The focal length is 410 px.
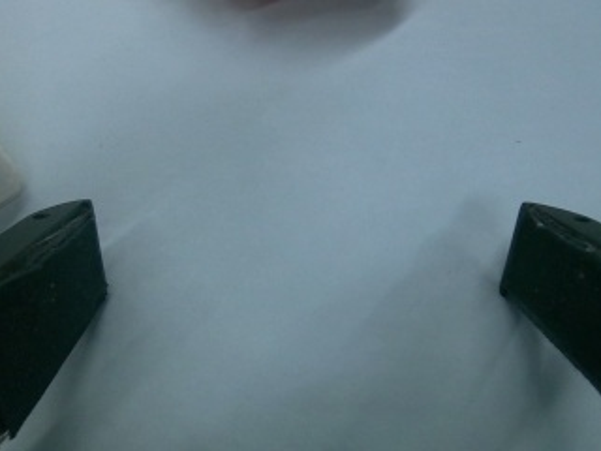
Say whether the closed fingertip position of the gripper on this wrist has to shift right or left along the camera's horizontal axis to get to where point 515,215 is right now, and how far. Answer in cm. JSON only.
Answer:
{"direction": "right", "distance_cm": 5.2}

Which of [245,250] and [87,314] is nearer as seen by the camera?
[87,314]

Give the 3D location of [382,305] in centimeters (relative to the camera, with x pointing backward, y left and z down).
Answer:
(-9.4, -1.8, 1.8)

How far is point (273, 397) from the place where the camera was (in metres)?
0.084

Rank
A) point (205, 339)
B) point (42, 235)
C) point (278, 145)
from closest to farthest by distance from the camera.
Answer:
1. point (42, 235)
2. point (205, 339)
3. point (278, 145)

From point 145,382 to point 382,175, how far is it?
7.5 cm

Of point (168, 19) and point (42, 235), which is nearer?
point (42, 235)

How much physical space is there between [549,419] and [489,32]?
0.368ft

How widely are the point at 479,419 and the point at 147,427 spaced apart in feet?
0.224

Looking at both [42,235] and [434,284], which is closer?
[42,235]

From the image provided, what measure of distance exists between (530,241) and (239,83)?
8.5 cm

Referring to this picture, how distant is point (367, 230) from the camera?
101 mm

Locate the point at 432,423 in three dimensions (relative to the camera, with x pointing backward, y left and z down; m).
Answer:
(-0.085, -0.027, 0.041)

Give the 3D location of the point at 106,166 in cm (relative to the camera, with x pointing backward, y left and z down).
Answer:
(-10.2, 5.1, -1.5)

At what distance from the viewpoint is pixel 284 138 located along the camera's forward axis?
111 millimetres

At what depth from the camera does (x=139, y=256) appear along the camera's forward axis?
94 millimetres

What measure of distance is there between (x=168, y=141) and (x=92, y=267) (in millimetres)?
43

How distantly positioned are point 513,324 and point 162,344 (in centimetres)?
7.8

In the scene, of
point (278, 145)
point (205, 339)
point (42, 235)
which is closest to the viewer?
point (42, 235)

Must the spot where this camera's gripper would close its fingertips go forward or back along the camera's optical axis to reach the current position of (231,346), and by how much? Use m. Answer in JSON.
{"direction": "back", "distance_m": 0.026}

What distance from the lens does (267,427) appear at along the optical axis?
81 millimetres

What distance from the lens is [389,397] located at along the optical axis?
0.087 m

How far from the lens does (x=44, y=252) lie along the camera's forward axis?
2.47 inches

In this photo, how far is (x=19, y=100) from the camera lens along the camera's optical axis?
10.9 centimetres

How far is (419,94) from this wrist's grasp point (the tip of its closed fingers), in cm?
5.5

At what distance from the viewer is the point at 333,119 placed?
114 mm

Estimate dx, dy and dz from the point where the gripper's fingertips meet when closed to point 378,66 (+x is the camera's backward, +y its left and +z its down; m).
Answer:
(-0.011, -0.020, -0.054)
